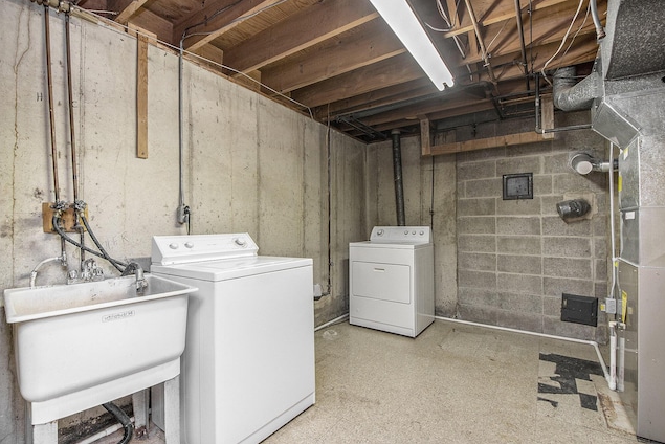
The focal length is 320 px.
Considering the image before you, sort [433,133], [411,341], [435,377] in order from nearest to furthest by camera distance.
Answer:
[435,377] < [411,341] < [433,133]

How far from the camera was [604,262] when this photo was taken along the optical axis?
9.95ft

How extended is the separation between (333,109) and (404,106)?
783 mm

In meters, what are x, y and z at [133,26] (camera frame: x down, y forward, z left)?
(-1.21, 1.97, 1.24)

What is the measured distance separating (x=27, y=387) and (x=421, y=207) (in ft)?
12.3

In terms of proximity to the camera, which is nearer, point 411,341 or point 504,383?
point 504,383

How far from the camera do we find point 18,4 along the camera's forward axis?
1.56 metres

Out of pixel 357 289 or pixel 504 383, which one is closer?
pixel 504 383

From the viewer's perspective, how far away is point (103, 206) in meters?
1.84

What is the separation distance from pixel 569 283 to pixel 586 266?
229mm

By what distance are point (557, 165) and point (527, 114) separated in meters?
0.63

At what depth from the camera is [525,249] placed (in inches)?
135

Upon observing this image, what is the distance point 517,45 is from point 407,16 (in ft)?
3.56

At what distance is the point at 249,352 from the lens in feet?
5.43

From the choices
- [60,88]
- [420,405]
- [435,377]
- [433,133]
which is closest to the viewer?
[60,88]

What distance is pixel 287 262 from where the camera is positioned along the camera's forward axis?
1.90 meters

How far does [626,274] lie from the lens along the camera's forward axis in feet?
6.57

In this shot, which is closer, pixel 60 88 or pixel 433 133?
pixel 60 88

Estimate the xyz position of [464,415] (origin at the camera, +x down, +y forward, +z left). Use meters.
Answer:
(1.19, 1.95, -0.81)

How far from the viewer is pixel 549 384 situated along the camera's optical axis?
2289 millimetres

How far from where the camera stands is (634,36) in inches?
59.8

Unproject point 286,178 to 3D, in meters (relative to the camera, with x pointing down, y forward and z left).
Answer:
(-0.43, 3.12, 0.45)

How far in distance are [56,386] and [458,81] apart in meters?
3.12
